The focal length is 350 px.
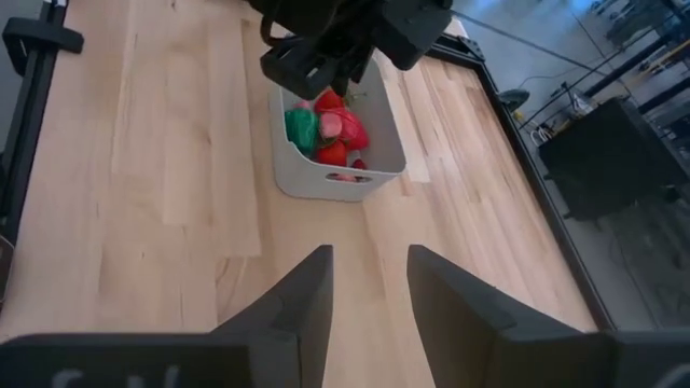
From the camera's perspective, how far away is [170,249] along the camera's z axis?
322 mm

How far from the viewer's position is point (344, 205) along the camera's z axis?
438 millimetres

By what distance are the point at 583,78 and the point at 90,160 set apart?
13.208 feet

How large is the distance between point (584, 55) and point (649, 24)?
740mm

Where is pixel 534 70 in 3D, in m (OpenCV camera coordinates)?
(1.783, -1.162, 3.218)

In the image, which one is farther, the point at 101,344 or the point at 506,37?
the point at 506,37

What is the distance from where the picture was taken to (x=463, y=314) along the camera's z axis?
7.0cm

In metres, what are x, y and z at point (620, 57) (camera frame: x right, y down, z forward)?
(2.722, -1.352, 3.386)

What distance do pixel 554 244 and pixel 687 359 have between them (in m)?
0.67

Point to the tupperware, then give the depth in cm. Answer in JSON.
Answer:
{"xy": [325, 178], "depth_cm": 37.4}

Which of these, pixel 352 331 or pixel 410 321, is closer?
pixel 352 331

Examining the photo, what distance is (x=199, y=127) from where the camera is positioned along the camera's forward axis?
15.64 inches

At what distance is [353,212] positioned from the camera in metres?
0.44

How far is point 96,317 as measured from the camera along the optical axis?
0.27 m

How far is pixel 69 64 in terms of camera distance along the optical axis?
363 millimetres

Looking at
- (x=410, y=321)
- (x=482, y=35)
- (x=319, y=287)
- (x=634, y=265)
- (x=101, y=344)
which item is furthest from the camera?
(x=482, y=35)

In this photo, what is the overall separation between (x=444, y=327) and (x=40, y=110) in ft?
1.35

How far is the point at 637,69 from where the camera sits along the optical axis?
303.8 centimetres
